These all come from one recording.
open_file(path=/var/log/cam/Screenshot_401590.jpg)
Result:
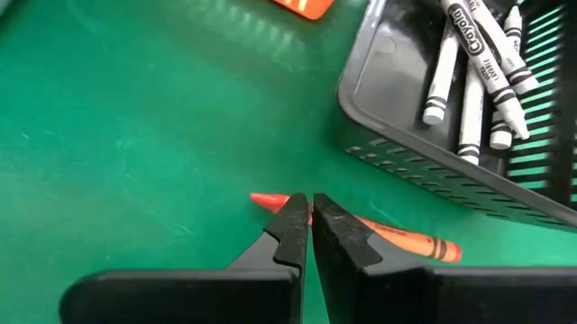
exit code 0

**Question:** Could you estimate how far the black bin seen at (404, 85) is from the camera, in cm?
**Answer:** 14.5 centimeters

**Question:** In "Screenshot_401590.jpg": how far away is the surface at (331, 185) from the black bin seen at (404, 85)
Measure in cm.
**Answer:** 6.4 centimeters

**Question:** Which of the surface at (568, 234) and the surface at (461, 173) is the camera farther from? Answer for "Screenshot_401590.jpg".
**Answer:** The surface at (568, 234)

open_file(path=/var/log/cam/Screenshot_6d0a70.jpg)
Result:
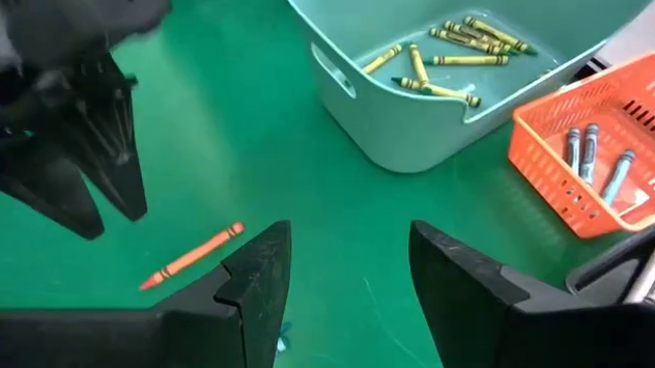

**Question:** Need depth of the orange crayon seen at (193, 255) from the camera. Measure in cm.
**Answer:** 27.8 centimeters

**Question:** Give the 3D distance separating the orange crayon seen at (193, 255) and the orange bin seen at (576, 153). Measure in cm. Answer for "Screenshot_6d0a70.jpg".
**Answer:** 33.9 centimeters

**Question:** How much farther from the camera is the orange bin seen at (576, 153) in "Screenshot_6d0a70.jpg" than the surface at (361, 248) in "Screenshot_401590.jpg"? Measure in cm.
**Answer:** 22.5 centimeters

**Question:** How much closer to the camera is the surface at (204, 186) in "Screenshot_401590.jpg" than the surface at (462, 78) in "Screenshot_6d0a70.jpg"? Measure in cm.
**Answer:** 23.9 centimeters

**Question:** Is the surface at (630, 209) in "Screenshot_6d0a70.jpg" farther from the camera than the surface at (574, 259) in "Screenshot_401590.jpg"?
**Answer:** Yep

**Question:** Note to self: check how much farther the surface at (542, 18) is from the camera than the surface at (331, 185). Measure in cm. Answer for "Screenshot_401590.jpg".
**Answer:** 3.4 centimeters

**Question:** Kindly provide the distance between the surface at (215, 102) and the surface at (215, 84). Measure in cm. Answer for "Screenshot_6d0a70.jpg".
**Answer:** 2.8 centimeters

